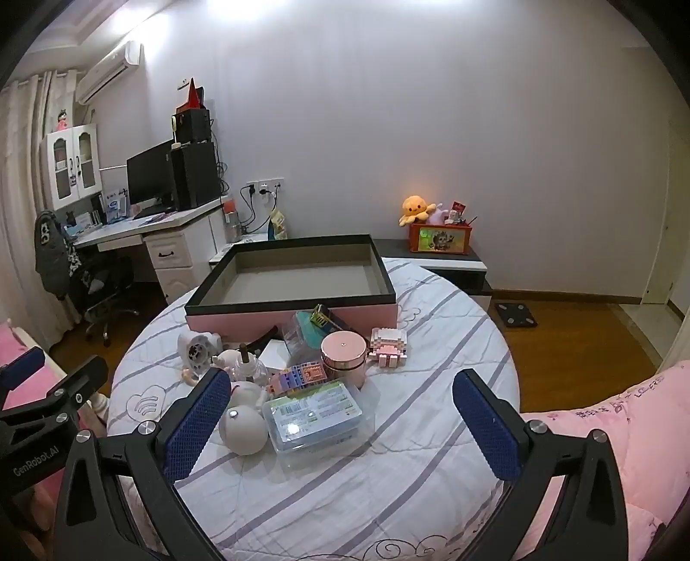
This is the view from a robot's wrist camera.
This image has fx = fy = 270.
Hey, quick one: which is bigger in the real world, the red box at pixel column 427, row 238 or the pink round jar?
The red box.
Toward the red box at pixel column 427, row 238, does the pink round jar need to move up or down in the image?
Up.
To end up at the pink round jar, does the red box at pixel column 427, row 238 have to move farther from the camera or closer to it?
Closer.
